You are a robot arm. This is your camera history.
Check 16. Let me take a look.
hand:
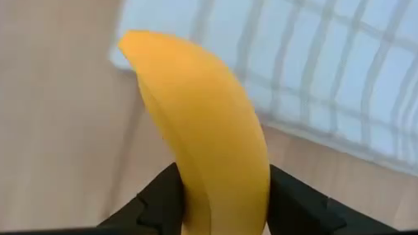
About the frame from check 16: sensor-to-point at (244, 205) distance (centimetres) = 8.7
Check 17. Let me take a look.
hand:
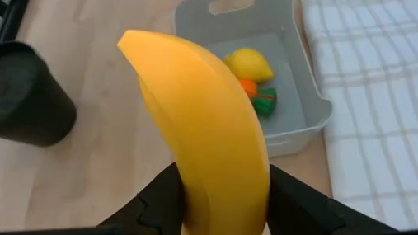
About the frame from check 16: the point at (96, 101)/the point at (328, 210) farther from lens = point at (96, 101)
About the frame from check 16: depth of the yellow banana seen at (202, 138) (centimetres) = 8.2
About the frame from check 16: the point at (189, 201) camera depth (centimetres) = 9.1
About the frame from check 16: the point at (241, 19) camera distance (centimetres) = 13.2
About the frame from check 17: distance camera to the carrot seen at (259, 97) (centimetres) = 31.4
